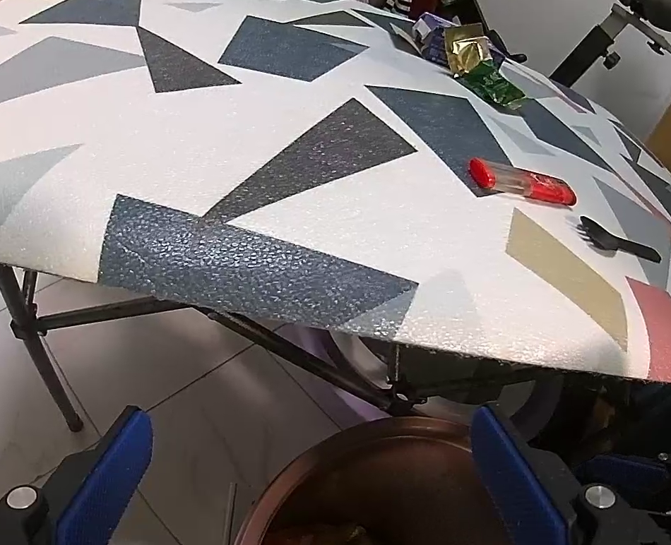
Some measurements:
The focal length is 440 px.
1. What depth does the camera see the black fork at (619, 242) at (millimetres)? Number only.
256
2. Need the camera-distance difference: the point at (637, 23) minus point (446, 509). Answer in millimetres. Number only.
412
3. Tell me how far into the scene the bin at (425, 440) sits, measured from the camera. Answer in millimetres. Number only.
303
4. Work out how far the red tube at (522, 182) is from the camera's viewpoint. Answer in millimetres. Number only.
245
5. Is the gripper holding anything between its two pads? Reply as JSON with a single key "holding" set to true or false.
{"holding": false}
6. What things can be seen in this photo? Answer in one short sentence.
There is a patterned table with a black fork, a red and clear tube-like item and some shiny wrappers on it, with a brown round bin below and blue gripper pads in front.
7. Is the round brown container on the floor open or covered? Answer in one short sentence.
It is open at the top.
